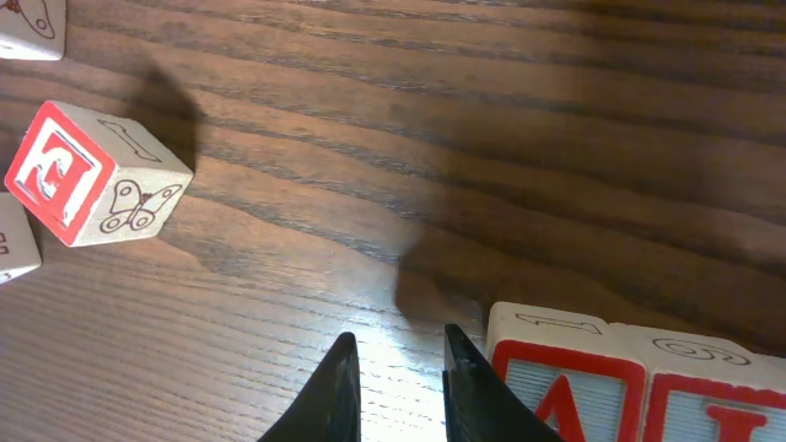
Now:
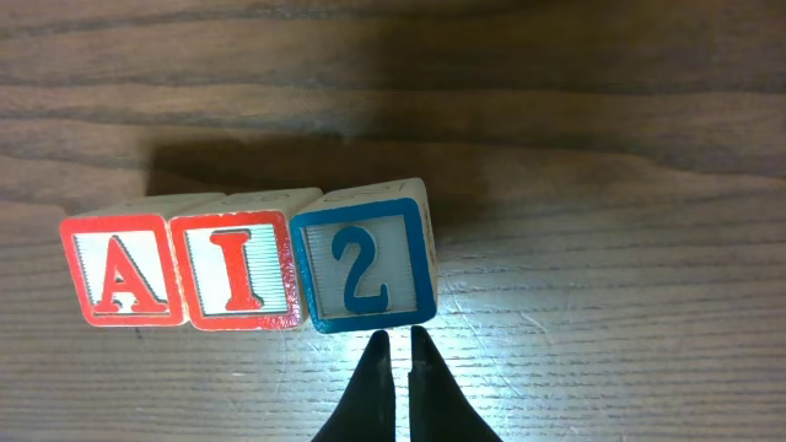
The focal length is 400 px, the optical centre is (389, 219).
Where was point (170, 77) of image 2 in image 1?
[635, 181]
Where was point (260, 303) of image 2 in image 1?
out of view
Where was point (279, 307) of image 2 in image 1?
out of view
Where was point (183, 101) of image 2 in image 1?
[642, 209]
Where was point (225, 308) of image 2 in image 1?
out of view
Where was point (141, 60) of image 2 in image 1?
[606, 155]
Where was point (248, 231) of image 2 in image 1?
moved
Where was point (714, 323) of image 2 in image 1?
out of view
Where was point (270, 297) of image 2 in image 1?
out of view
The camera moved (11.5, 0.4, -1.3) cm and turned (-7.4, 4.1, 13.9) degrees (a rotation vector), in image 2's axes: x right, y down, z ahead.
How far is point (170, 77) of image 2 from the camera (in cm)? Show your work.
Match in image 1: (635, 181)
Lens distortion: small
Corrected for the turn = (635, 181) rotated by (7.4, -4.1, -13.9) degrees = (582, 76)
Disparity in x = 582 - 170 = 412 px
Pixels from centre = 582 - 389 = 193 px
Depth = (focal length × move right - pixels from centre × move ahead) / disparity = (400 × 11.5 - 193 × (-1.3)) / 412 = (4600 - (-250.9)) / 412 = 4850.9 / 412 = 11.8 cm
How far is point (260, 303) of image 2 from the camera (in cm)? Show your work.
Match in image 1: out of view, so can't triangulate
Estimated depth ≈ 9.5 cm
